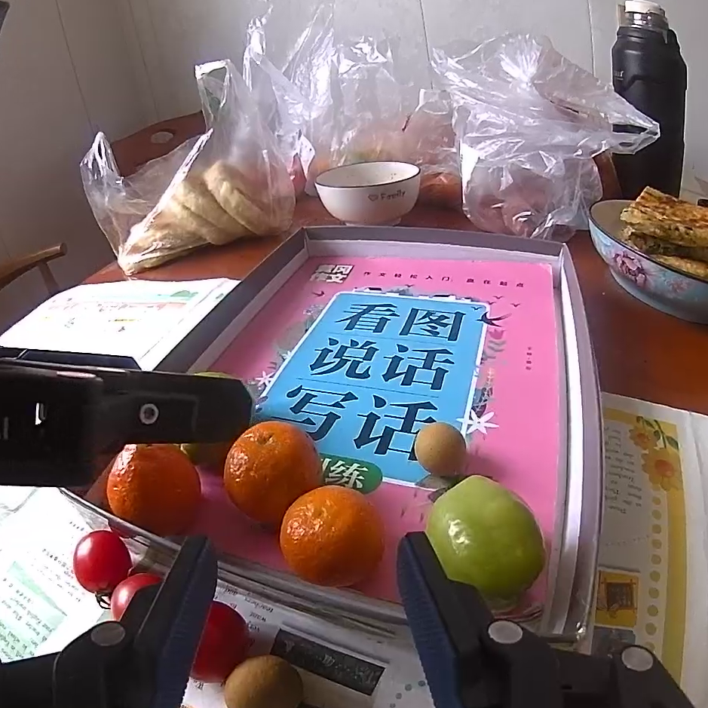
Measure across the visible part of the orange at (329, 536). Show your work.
Actual span ~ 3.7 cm
Endpoints: (280, 536), (383, 536)
Span in pixels = 383 - 280 = 103 px
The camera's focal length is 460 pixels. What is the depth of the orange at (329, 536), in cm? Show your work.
Distance = focal length * actual span / span in pixels = 460 * 3.7 / 103 = 16.5 cm
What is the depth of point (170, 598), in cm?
9.0
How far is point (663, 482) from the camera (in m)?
0.18
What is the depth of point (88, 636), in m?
0.07
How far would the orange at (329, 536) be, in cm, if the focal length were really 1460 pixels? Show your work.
Distance = focal length * actual span / span in pixels = 1460 * 3.7 / 103 = 52.4 cm
